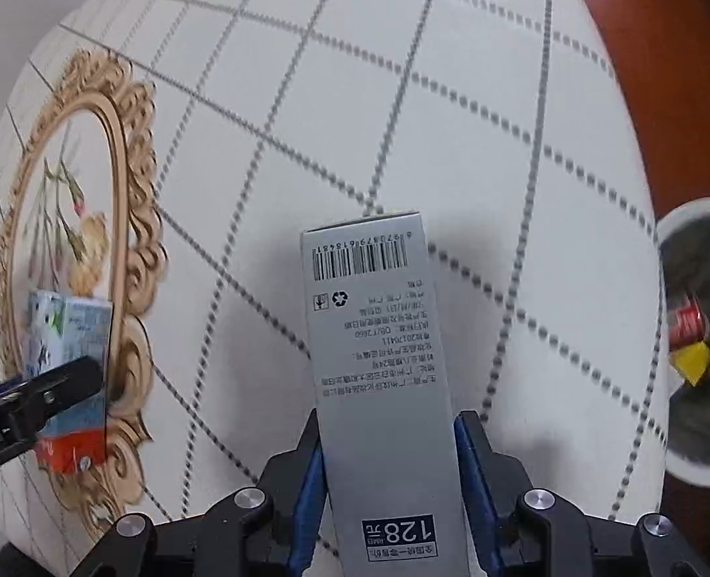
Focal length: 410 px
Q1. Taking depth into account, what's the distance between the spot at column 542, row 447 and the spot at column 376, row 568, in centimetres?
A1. Estimated: 6.8 centimetres.

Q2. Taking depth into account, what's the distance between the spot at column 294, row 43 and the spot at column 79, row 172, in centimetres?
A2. Estimated: 16.2 centimetres.

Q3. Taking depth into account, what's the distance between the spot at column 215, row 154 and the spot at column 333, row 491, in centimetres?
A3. Estimated: 15.2 centimetres.

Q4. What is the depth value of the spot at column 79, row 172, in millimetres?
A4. Maybe 214 millimetres.

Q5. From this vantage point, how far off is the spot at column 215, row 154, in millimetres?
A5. Looks like 175 millimetres.

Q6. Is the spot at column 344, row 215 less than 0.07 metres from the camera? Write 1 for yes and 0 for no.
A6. 0

